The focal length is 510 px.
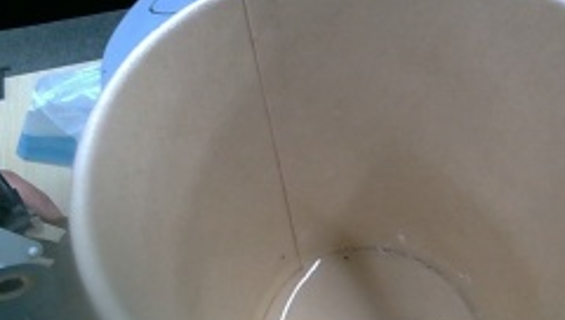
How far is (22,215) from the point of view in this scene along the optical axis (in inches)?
13.37

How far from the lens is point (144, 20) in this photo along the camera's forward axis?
0.763 feet

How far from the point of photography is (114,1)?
1.508 meters

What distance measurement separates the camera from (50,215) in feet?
1.183

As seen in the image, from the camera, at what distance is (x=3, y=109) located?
547 mm

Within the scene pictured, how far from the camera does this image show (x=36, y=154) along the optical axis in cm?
25.8

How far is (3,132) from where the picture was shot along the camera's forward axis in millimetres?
525

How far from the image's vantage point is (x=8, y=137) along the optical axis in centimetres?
52.2
